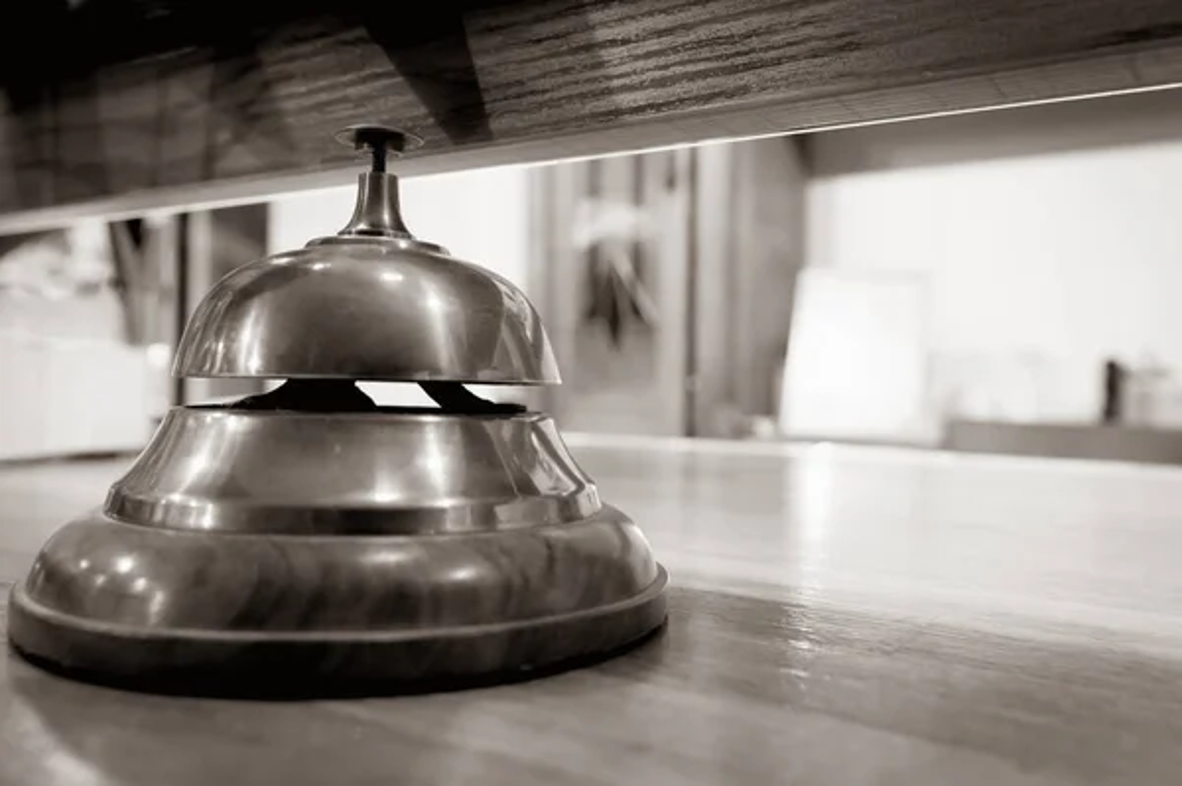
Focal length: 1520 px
Before I pick it up, is the service bell at (345, 493) wider than 190 mm? Write 1 for yes and 0 for no.
0
What is the longest dimension of the bell base at (328, 649)?
Around 88 mm, longest side.
Estimate depth: the bell base at (328, 649).
About 202 mm from the camera.
